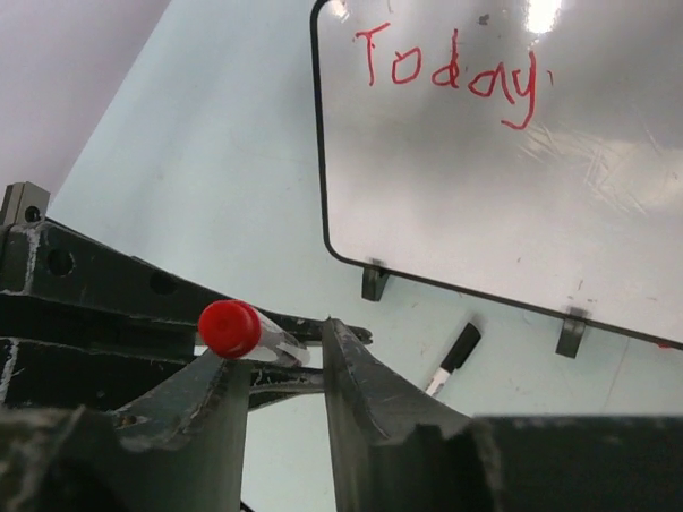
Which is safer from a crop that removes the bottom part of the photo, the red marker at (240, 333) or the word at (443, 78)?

the word

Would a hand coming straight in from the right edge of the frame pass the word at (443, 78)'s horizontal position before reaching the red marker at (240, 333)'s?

yes

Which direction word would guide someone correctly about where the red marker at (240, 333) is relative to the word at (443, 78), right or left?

left

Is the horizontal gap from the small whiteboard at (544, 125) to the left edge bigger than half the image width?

yes

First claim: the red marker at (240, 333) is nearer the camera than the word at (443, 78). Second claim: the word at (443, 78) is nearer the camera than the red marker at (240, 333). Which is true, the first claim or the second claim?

the first claim

